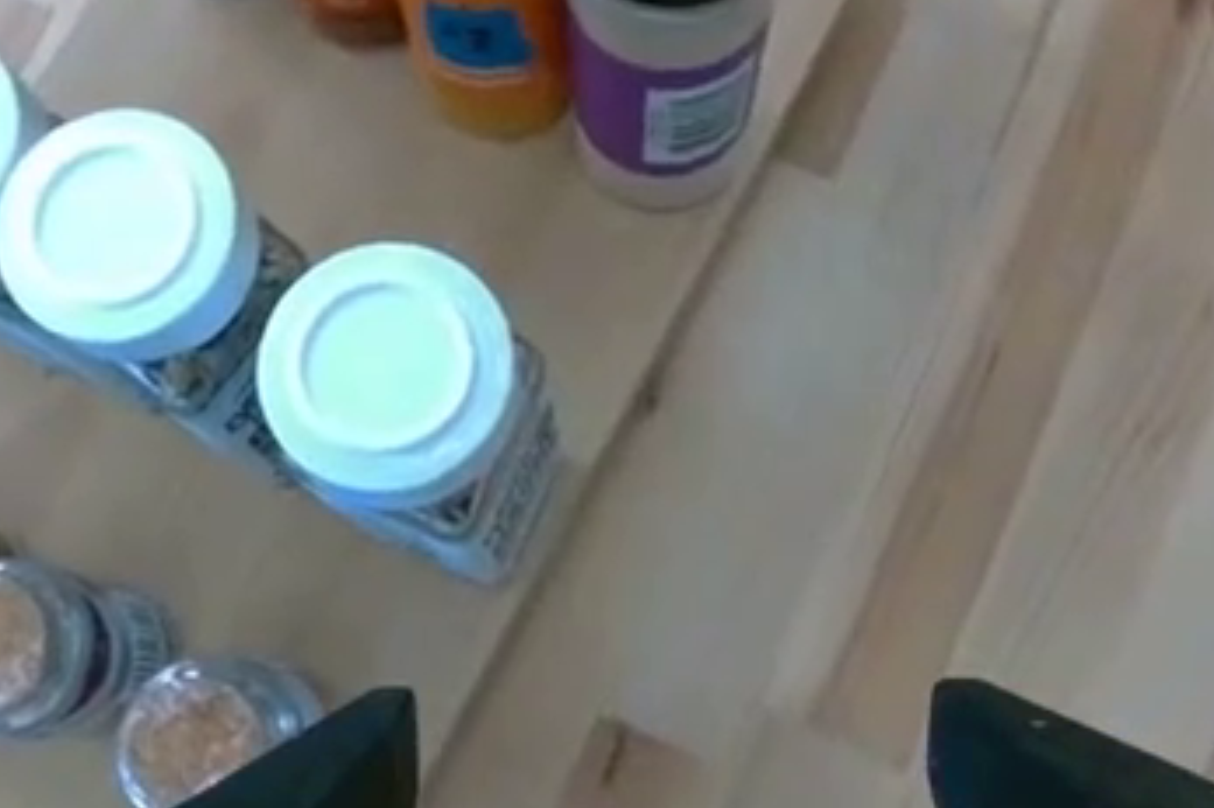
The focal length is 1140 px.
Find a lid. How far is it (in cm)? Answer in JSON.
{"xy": [127, 236], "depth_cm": 20.3}
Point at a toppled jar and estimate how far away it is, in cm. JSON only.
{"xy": [36, 648], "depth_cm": 24.1}
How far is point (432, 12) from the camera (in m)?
0.266
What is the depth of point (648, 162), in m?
0.284
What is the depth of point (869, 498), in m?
0.342
